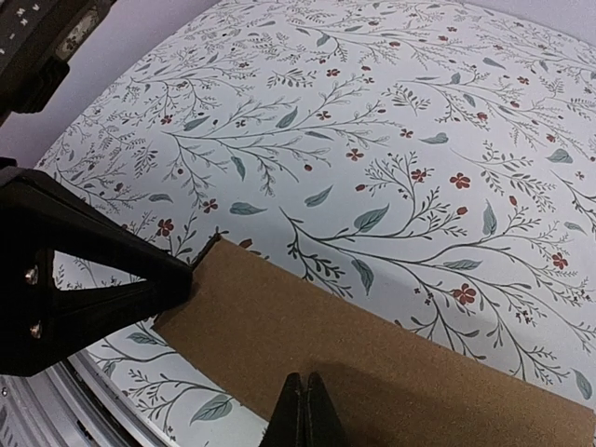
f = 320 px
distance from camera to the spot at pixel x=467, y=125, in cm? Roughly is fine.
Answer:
about 27 cm
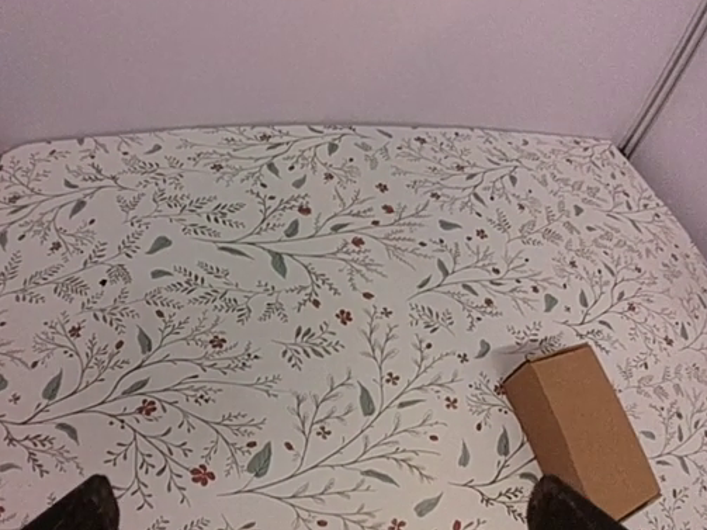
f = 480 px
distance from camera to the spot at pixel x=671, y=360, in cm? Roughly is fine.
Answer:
about 55 cm
